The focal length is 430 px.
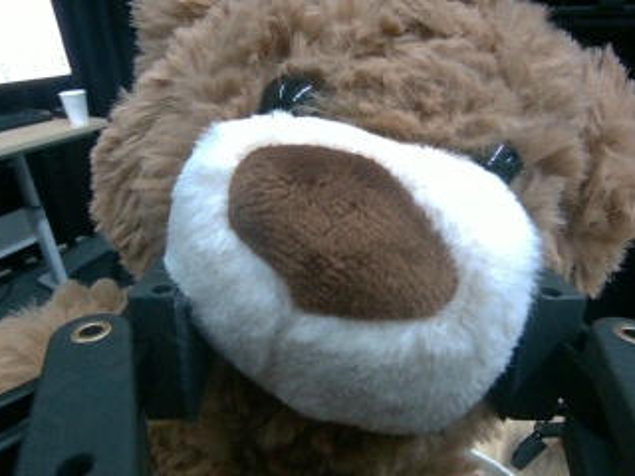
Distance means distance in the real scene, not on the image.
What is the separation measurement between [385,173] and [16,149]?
141.5 cm

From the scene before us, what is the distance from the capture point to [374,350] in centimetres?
6.5

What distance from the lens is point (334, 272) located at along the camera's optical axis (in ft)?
0.21

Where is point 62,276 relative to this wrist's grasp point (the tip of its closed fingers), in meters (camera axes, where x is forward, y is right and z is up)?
(1.636, -1.075, -0.155)

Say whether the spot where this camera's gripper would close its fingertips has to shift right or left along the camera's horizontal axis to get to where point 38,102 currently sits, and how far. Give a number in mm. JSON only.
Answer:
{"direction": "left", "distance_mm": 1018}

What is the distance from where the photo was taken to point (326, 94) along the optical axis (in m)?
0.08

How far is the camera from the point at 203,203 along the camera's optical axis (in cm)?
7.2

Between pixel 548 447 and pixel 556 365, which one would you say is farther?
pixel 548 447

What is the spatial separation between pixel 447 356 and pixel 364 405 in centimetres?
1.5

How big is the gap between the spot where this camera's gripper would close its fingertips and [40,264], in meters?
2.27

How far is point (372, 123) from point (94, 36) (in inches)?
77.62

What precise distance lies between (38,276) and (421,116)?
2213 millimetres

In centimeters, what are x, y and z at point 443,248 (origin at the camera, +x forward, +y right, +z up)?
(6.8, 1.9, -0.2)

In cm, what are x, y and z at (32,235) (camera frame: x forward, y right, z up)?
(167.3, -114.9, 1.2)

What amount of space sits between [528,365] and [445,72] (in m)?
0.06

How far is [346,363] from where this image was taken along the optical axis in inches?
2.56

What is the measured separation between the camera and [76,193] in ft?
6.71

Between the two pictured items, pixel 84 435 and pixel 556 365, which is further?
pixel 556 365

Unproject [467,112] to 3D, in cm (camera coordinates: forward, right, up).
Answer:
(8.1, 2.7, 2.3)

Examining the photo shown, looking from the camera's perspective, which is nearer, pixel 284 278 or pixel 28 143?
pixel 284 278

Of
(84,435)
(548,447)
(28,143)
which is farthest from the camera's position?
(28,143)

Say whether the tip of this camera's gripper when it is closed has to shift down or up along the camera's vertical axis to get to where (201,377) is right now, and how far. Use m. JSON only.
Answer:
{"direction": "down", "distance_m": 0.019}

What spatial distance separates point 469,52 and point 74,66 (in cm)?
185.1

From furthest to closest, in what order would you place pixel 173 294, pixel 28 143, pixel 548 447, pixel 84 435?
1. pixel 28 143
2. pixel 548 447
3. pixel 173 294
4. pixel 84 435

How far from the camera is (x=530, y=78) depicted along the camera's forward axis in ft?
0.28

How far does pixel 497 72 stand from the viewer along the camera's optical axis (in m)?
0.08

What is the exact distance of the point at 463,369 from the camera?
0.216ft
